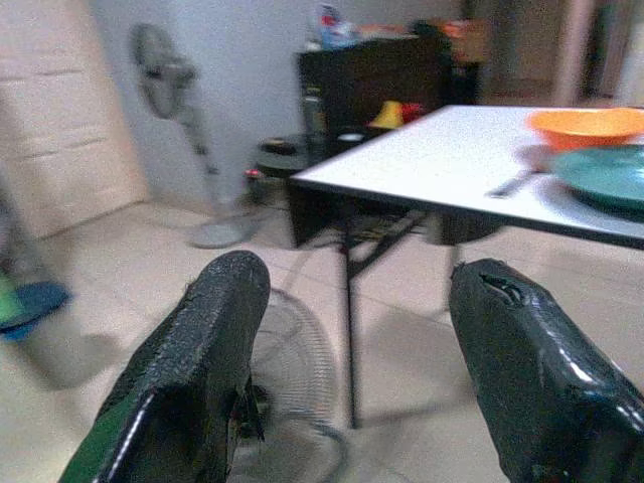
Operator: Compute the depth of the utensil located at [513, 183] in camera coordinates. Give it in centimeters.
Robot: Approximately 58.9 cm.
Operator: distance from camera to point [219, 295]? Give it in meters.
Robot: It's about 0.073 m away.
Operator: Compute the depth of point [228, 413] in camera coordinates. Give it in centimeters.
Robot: About 6.4 cm.
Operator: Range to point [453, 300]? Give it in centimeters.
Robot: I'd say 9.7 cm.
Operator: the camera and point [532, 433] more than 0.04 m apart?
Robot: yes
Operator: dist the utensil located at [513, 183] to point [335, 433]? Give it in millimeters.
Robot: They're about 711 mm apart.
